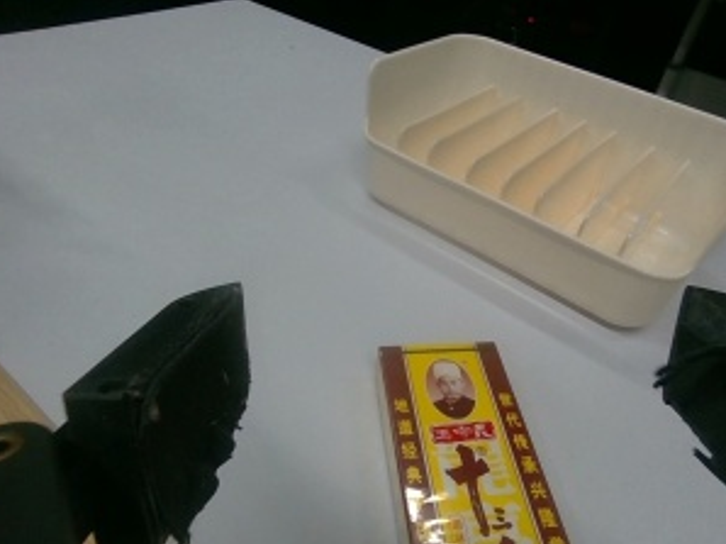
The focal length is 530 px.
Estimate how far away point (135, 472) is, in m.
0.06
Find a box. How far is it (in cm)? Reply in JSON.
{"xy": [481, 528], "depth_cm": 19.2}
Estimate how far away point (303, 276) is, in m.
0.32
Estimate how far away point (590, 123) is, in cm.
38.7
